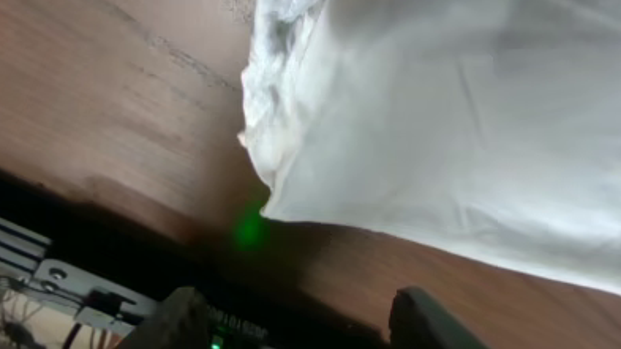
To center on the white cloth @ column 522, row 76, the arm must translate right.
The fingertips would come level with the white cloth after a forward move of 3.2 inches.
